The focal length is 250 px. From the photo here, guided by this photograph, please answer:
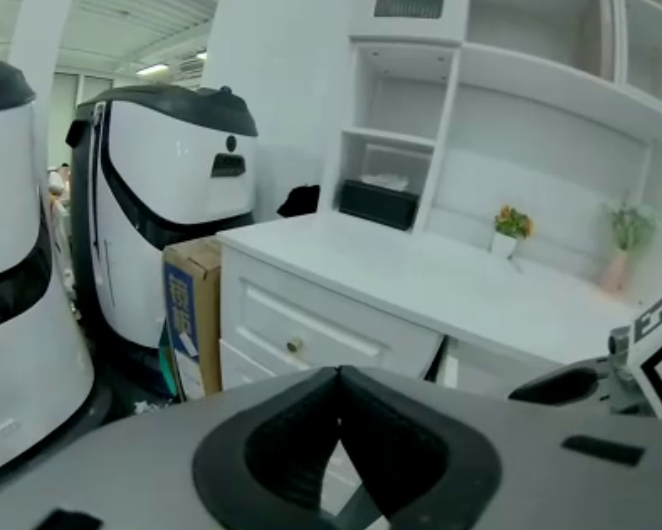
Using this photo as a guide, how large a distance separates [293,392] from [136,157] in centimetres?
78.7

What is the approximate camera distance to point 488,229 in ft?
2.376

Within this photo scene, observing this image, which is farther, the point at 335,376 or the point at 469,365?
the point at 469,365

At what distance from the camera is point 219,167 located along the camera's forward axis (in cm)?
72.6

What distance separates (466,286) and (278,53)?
1.186m

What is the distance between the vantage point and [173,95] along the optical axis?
1.822ft

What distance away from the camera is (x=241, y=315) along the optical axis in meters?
0.468

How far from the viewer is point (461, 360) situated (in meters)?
0.332

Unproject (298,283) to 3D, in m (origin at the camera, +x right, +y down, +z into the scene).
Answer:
(-0.050, 0.028, 0.381)

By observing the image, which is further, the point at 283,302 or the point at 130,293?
the point at 130,293

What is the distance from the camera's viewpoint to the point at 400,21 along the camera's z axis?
463 mm

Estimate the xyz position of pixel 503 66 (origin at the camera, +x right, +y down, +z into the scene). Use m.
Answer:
(0.435, -0.495, 0.451)

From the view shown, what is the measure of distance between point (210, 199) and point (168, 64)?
415.6cm

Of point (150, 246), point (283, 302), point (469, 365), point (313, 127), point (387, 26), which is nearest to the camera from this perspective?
point (469, 365)

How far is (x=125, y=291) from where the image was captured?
68.1 cm

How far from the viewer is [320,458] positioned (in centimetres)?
9.4

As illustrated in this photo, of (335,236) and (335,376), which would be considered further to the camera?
(335,236)

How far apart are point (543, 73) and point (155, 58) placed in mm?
4893

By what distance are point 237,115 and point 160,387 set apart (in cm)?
99.0

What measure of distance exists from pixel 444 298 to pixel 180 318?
21.62 inches

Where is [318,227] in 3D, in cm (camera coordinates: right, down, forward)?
(-2.9, -8.5, 57.1)

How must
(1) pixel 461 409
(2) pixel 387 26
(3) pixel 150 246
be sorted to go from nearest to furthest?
(1) pixel 461 409 → (2) pixel 387 26 → (3) pixel 150 246

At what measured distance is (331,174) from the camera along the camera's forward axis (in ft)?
2.289
